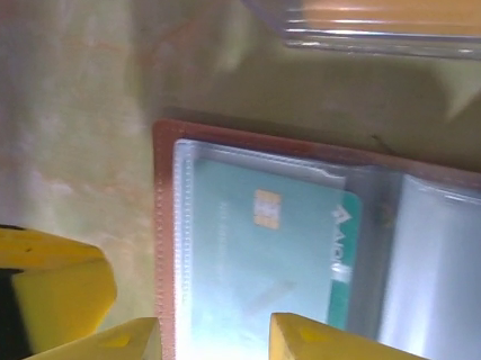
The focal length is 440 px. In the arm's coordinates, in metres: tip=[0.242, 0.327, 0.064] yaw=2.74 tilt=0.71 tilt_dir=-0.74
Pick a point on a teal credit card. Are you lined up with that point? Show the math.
Teal credit card: pixel (273, 236)
Where the gripper would land if lowered straight down: (302, 270)
Offset right in the image: about -0.009 m
Offset up in the image: about 0.008 m
Image right, in the arm's axes = (cos(yaw), sin(yaw)) = (cos(2.74), sin(2.74)) = (-0.920, 0.391)
Image up, in the arm's axes = (-sin(yaw), cos(yaw)) = (-0.391, -0.920)
Move = offset right * image right + offset up * image up = -0.009 * (-0.920, 0.391) + 0.008 * (-0.391, -0.920) = (0.005, -0.011) m
New position = tip + move = (0.242, 0.327) + (0.005, -0.011) = (0.247, 0.316) m
Length of the move = sqrt(0.005^2 + (-0.011)^2) = 0.012 m
Lined up (within 0.02 m)? 0.012 < 0.02, so yes
